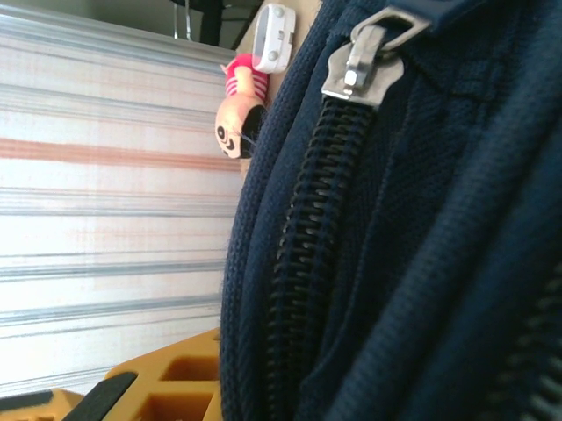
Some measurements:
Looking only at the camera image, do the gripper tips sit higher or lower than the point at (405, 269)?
lower
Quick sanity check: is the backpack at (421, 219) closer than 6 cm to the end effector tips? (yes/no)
yes
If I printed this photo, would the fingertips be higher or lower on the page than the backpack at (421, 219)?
lower
